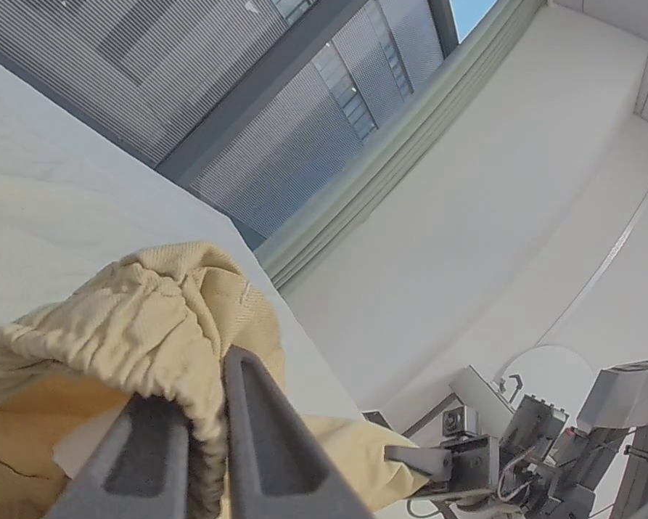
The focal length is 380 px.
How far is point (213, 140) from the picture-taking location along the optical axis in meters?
1.389

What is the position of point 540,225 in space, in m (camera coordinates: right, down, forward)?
(1.265, -0.137, 2.178)

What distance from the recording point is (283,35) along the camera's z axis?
1.385 metres

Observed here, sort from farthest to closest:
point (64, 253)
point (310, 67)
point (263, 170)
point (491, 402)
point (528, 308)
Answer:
point (528, 308)
point (491, 402)
point (263, 170)
point (310, 67)
point (64, 253)

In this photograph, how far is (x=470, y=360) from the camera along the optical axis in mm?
2450

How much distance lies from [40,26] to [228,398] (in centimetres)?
128.5

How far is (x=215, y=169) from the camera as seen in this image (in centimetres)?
153.7

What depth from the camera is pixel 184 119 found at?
1379mm

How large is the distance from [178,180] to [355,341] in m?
1.403

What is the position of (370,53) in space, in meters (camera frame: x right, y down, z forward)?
(0.270, -0.953, 1.663)

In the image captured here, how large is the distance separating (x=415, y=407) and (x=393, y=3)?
7.531 feet

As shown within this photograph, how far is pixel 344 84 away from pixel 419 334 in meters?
1.426

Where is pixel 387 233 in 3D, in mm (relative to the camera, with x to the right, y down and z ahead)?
(375, -146, 2313)

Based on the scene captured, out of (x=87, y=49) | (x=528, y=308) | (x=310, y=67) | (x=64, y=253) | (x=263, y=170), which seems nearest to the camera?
(x=64, y=253)

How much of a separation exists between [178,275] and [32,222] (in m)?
0.551

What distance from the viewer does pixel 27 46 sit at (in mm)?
780

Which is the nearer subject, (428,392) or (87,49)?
(87,49)

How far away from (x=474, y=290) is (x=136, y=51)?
6.908ft

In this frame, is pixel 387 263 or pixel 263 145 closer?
pixel 263 145

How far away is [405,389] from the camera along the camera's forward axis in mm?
2494

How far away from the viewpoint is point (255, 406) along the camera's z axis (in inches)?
2.90

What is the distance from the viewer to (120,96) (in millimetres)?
1124

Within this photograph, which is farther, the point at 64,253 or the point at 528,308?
the point at 528,308
